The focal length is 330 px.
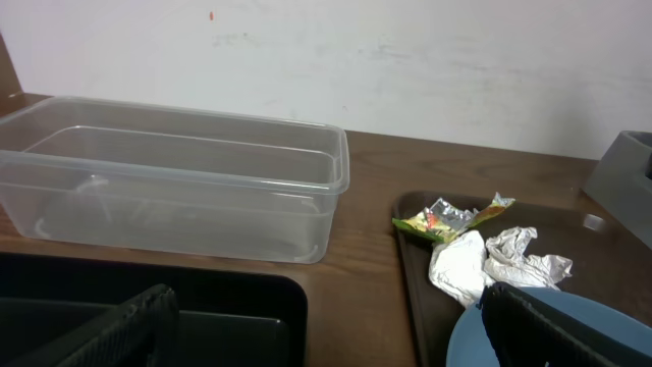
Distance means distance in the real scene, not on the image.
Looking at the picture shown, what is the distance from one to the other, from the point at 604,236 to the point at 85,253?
584mm

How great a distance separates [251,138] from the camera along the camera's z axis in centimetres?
37.4

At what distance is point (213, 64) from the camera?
1.825 feet

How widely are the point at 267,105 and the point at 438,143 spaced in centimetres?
31.9

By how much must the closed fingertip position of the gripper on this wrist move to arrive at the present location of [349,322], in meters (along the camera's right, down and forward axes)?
(0.019, 0.080, 0.176)

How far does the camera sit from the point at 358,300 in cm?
29.1

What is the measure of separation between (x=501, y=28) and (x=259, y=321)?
0.543m

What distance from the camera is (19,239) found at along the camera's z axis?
0.305 meters

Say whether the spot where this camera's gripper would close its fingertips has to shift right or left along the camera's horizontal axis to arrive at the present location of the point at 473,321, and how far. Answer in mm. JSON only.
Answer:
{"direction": "right", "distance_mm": 106}

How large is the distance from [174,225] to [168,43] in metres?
0.388

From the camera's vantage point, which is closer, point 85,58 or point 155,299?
point 155,299

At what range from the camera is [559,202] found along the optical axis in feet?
1.565

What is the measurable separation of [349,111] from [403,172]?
165 millimetres

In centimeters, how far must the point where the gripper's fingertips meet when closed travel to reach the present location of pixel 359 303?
20.8

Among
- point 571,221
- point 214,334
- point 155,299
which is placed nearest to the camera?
point 155,299

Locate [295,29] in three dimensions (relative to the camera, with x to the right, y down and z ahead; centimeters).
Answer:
(-5.1, -24.6, 52.3)

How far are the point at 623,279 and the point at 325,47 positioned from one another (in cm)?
49.3

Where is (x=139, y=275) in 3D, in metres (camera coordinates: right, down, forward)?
(-0.140, 0.068, 0.243)

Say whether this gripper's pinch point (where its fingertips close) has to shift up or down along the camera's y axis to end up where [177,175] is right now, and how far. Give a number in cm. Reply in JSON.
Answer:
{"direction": "up", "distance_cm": 4.0}

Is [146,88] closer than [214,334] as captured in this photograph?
No

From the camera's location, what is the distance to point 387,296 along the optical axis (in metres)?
0.299

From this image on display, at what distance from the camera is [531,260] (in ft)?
0.987

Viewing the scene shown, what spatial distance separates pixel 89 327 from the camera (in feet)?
0.229

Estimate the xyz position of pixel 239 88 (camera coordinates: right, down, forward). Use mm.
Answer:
(-153, -168, 576)

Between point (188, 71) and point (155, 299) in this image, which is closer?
point (155, 299)

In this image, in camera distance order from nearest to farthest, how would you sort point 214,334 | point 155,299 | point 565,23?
point 155,299 < point 214,334 < point 565,23

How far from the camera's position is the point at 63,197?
272 mm
